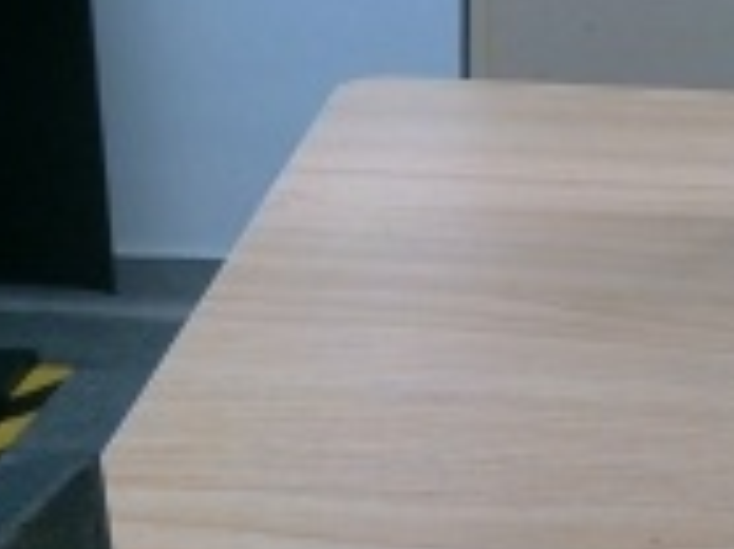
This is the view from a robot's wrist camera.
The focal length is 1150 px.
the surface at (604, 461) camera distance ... 1 foot
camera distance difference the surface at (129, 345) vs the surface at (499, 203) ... 4 feet
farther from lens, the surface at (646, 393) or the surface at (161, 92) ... the surface at (161, 92)
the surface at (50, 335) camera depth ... 6 feet
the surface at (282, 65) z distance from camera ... 5 feet
